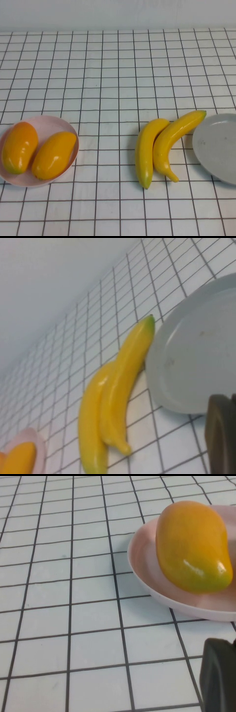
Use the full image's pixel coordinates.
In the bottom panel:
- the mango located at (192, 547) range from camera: 281 millimetres
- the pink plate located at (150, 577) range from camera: 336 millimetres
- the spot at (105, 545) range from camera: 393 millimetres
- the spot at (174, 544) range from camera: 291 millimetres
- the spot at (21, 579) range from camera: 355 millimetres
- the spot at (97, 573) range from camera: 353 millimetres
